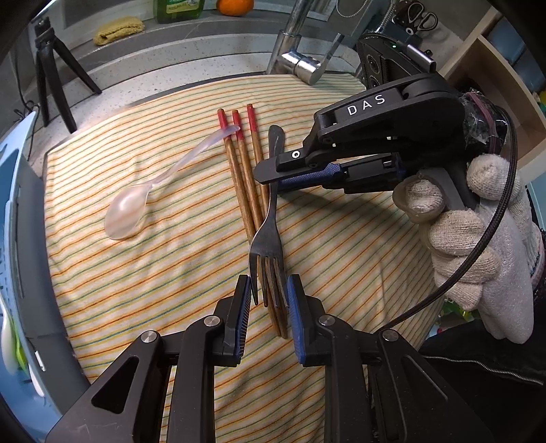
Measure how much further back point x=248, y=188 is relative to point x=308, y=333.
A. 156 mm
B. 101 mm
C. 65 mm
B. 101 mm
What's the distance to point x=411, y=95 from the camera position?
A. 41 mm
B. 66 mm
B. 66 mm
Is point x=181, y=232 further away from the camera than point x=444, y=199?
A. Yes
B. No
A. Yes
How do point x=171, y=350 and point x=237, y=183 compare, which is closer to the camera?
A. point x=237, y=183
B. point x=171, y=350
B. point x=171, y=350
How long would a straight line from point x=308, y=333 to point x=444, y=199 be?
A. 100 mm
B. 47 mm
A. 100 mm
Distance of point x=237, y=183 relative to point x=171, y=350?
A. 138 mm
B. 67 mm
A. 138 mm
